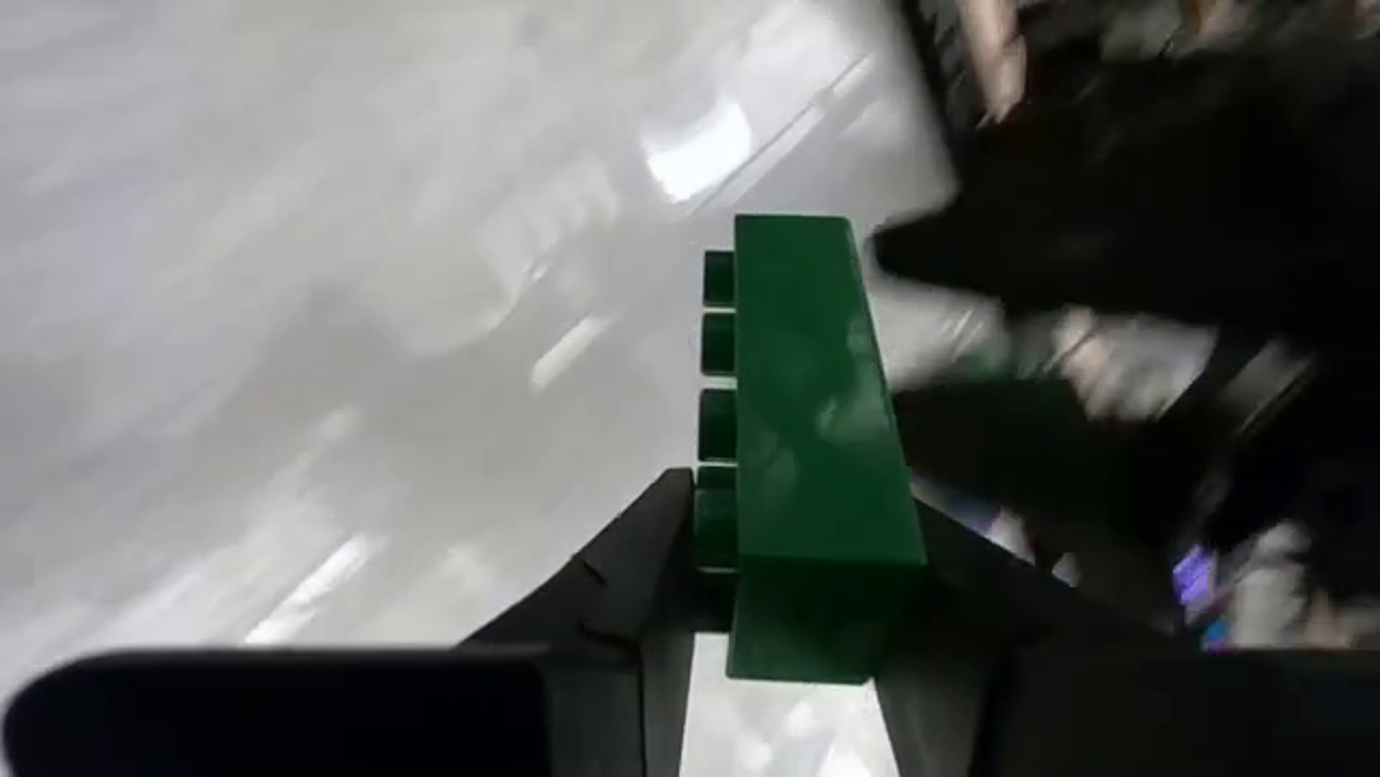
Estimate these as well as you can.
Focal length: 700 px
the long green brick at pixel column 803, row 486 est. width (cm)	1.9
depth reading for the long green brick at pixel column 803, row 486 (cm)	7.7
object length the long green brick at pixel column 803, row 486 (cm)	6.8
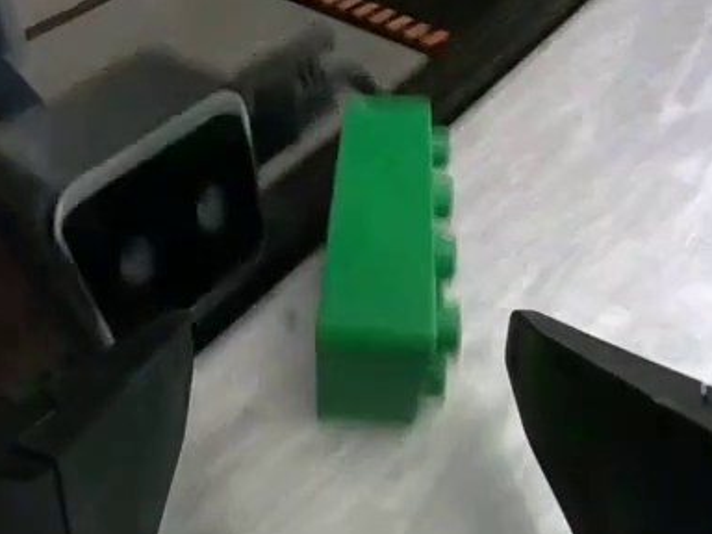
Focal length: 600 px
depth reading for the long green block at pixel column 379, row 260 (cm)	11.0
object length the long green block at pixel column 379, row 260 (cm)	7.3
